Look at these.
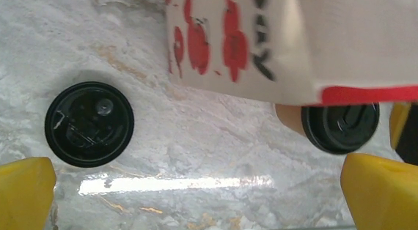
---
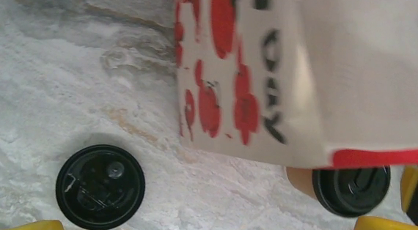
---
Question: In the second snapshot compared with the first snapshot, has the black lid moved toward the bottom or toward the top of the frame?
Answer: toward the bottom

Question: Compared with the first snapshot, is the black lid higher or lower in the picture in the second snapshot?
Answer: lower

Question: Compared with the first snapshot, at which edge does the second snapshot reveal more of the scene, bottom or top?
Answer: top

